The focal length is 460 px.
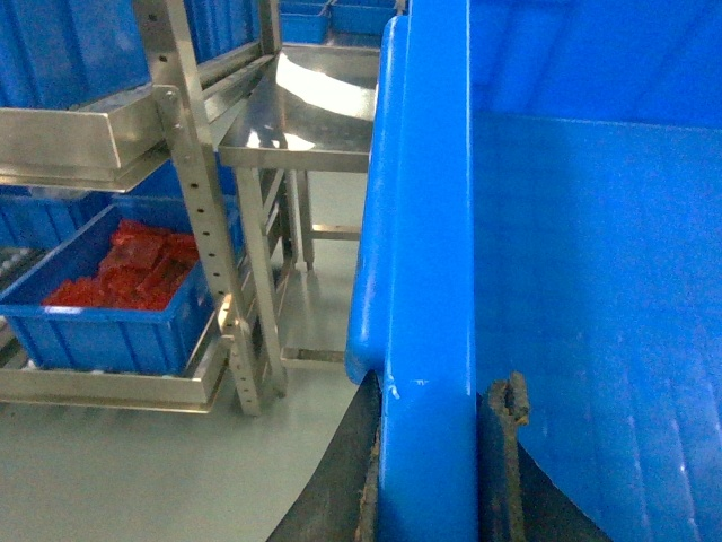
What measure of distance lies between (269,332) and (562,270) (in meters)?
0.875

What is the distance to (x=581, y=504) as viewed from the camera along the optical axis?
0.683ft

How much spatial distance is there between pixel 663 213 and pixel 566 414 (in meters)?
0.143

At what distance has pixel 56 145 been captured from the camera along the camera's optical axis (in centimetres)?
54.8

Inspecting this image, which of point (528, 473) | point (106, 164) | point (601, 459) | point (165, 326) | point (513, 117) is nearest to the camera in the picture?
point (528, 473)

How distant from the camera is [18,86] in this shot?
0.568 m

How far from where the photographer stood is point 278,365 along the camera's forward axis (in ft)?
3.684

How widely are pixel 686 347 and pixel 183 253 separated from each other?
107.8 centimetres

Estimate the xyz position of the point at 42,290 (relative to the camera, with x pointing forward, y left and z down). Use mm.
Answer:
(973, 707, 20)

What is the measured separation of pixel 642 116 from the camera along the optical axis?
296 millimetres

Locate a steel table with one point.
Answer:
[305, 113]

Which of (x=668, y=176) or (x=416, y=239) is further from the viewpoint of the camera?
(x=668, y=176)

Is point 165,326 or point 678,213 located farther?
point 165,326

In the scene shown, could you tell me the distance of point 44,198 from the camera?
1178 millimetres

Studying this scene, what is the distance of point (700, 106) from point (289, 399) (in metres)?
1.089

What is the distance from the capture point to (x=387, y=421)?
7.3 centimetres

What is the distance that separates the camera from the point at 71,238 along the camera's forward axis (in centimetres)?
104.9

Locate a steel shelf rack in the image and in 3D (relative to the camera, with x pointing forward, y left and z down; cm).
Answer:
[214, 226], at (80.3, 27.6, -9.7)

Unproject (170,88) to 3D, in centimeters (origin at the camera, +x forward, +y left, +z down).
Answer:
(63.3, 28.0, -27.0)
